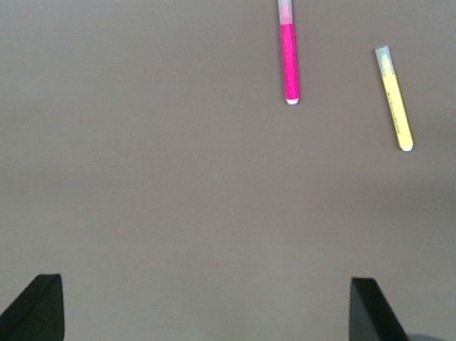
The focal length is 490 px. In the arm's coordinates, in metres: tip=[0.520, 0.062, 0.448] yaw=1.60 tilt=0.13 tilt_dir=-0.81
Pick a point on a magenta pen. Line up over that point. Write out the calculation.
Magenta pen: at (289, 55)
Where the gripper would land: (267, 87)
Gap right in the image ≈ 0.027 m
Gap up in the image ≈ 0.038 m
Image right, in the arm's axes = (cos(yaw), sin(yaw)) = (cos(1.60), sin(1.60)) = (-0.029, 1.000)
Image up, in the arm's axes = (-sin(yaw), cos(yaw)) = (-1.000, -0.029)
Move = gap right × image right + gap up × image up = 0.027 × (-0.029, 1.000) + 0.038 × (-1.000, -0.029) = (-0.039, 0.026) m
Target = tip + move = (0.520, 0.062) + (-0.039, 0.026) = (0.481, 0.088) m
Distance to move = √((-0.039)² + 0.026²) = 0.047 m
Lined up already (within 0.02 m)? 0.047 ≥ 0.02, so no
